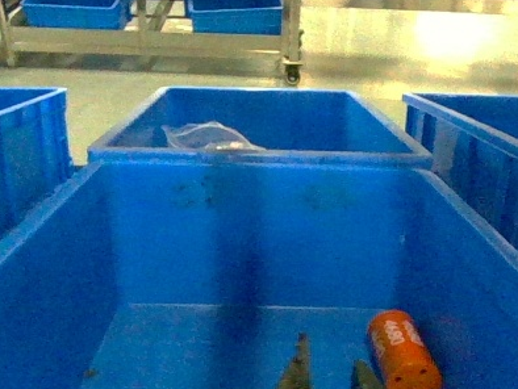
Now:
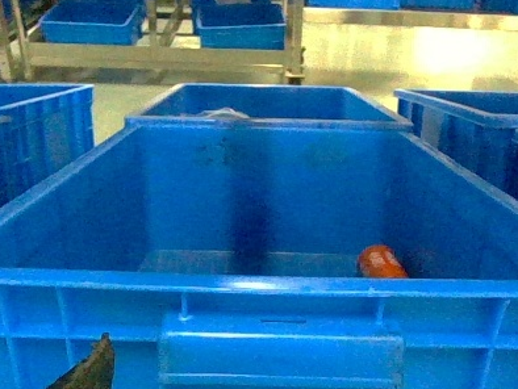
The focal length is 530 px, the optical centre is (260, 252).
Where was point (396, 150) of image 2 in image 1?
[412, 192]
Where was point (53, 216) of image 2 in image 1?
out of view
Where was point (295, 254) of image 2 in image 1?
[291, 308]
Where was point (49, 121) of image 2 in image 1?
[10, 138]
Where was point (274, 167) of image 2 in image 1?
[266, 210]
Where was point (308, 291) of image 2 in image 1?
out of view
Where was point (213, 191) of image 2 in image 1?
[195, 237]
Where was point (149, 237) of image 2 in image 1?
[120, 289]
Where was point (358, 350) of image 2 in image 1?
out of view
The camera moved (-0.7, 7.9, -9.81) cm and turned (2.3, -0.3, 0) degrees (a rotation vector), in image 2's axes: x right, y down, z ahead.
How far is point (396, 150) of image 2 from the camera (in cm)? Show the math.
In image 1: (412, 192)
Lens distortion: small
Corrected for the turn = (412, 192) rotated by (-2.3, 0.3, 0) degrees = (414, 213)
Shift in y = 213 − 150 = 63 px
Pixels from centre = 213 − 252 = -39 px
Depth = (focal length × move down − pixels from centre × move ahead) / shift = (530 × 7.9 − (-39) × (-9.81)) / 63 = (4187 − 382.59) / 63 = 3804.41 / 63 = 60.4 cm
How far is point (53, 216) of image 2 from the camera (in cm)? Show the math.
In image 1: out of view, so can't triangulate
Estimated depth ≈ 35.3 cm
